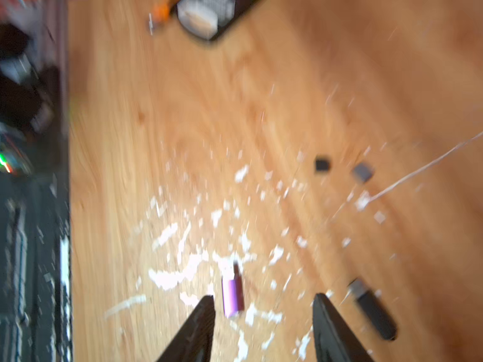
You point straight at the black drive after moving 10.1 centimetres to the right and 10.0 centimetres down.
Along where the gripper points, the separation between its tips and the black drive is 6.6 centimetres.
